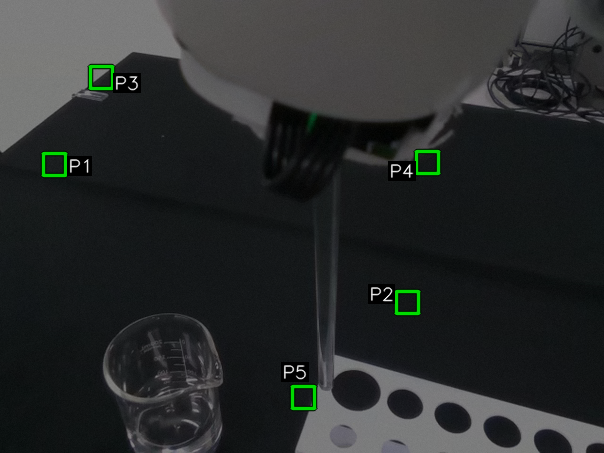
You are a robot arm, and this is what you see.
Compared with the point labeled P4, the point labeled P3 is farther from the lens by 0.156 metres.
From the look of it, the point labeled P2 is 0.536 metres from the camera.
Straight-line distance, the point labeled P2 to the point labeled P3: 0.604 metres.
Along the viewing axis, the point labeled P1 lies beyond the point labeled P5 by 0.238 metres.
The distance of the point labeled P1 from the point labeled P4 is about 0.454 metres.
